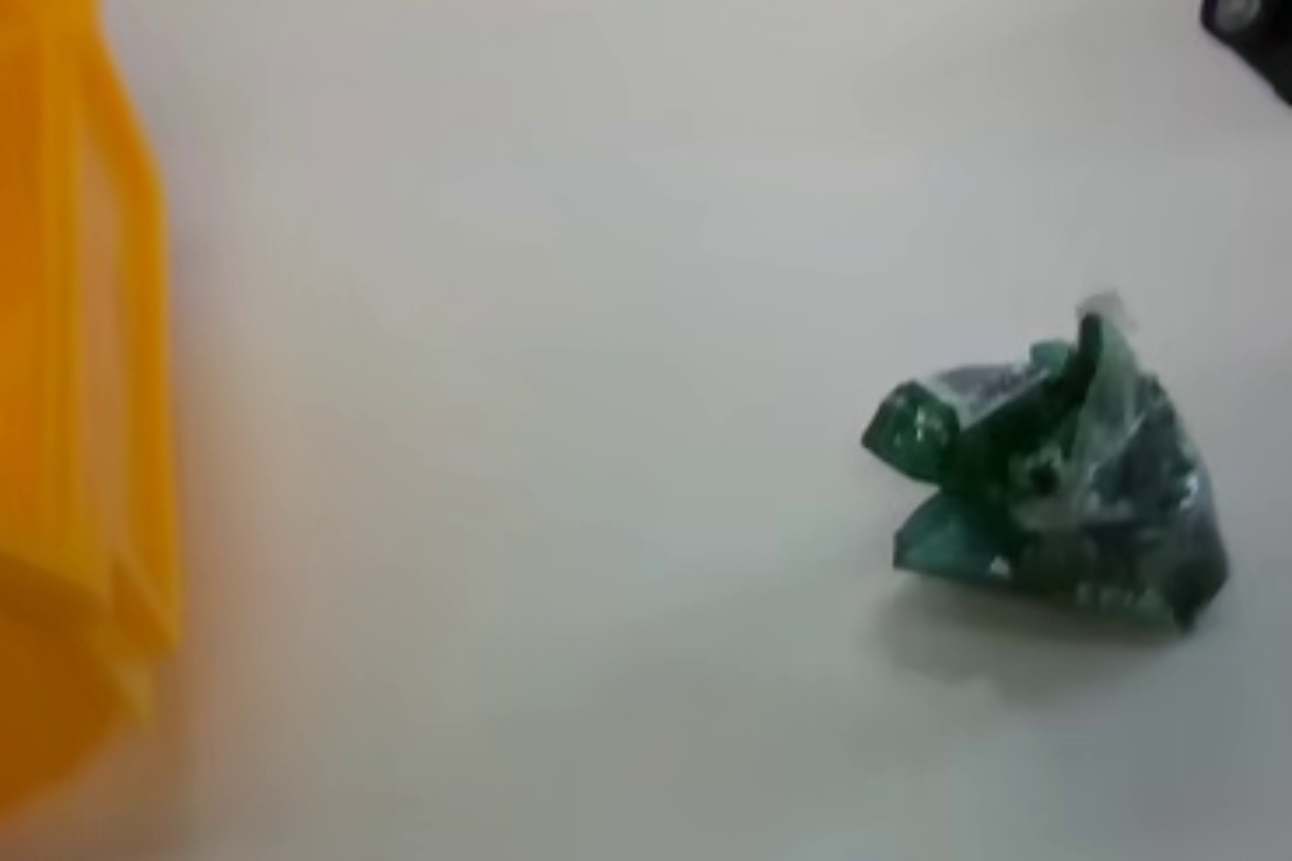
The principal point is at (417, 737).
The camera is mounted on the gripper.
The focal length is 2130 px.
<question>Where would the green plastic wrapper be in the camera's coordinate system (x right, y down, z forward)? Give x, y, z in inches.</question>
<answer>[3.4, -1.4, 11.1]</answer>
